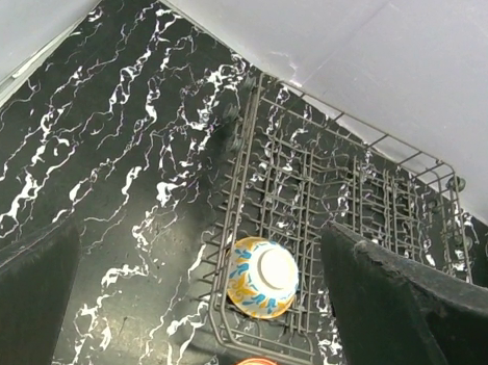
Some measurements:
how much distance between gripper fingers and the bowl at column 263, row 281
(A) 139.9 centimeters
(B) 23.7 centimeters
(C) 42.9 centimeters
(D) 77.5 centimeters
C
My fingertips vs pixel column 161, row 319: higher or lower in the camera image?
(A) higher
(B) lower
A
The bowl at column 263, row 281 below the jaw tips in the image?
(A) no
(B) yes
B
